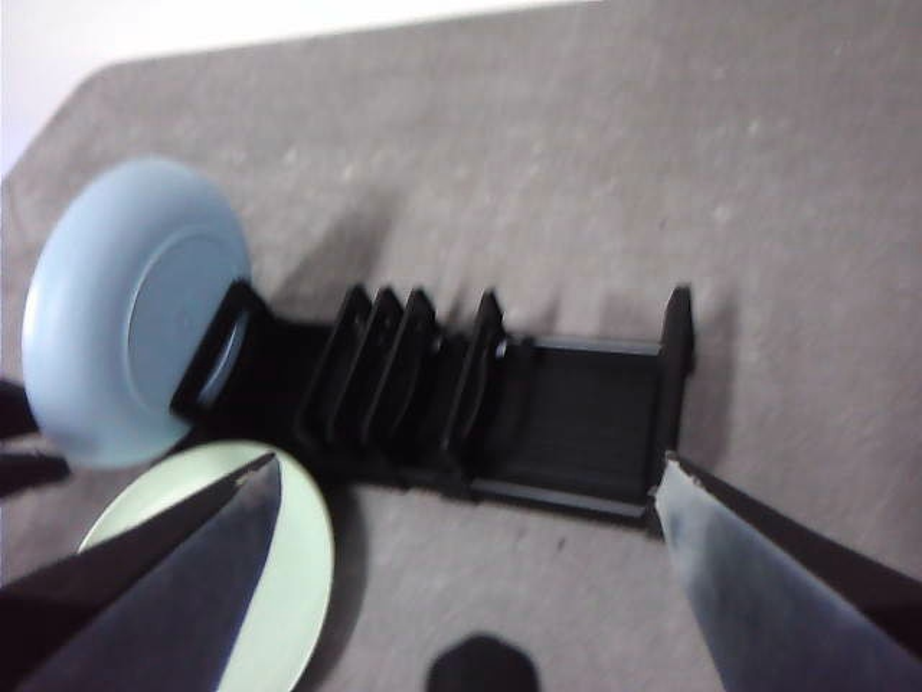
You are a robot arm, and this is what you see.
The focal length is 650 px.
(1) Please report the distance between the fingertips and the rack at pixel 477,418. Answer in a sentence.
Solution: The rack at pixel 477,418 sits 10.5 inches from the gripper's fingertips.
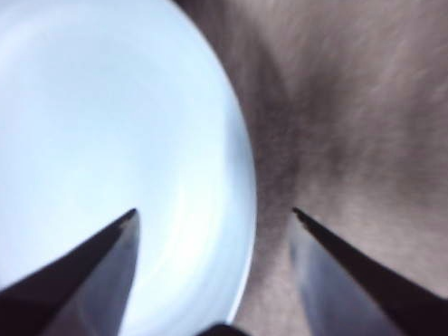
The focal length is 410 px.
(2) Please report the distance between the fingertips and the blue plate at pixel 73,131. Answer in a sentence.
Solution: The blue plate at pixel 73,131 sits 4.5 inches from the gripper's fingertips.
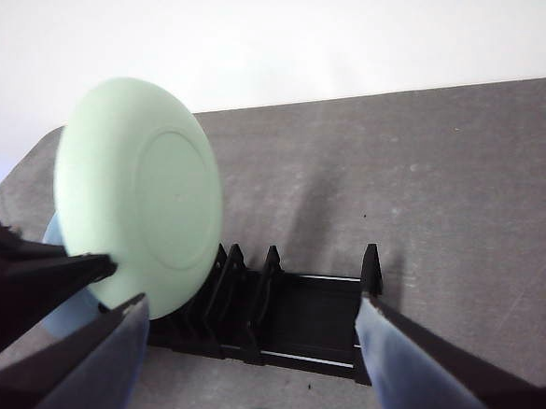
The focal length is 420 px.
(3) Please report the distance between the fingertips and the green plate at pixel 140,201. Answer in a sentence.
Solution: The green plate at pixel 140,201 sits 8.9 inches from the gripper's fingertips.
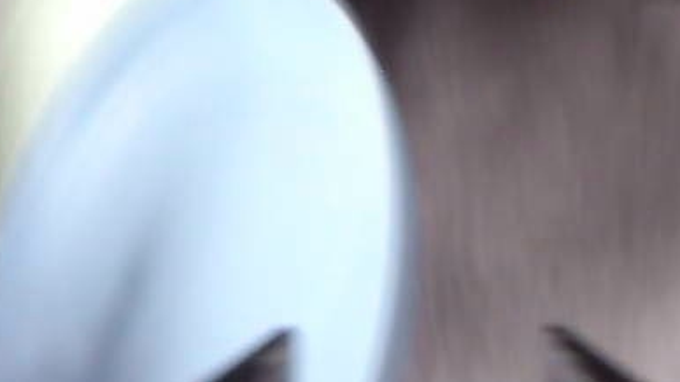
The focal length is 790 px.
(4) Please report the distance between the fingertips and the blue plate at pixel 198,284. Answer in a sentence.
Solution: The blue plate at pixel 198,284 sits 4.7 inches from the gripper's fingertips.
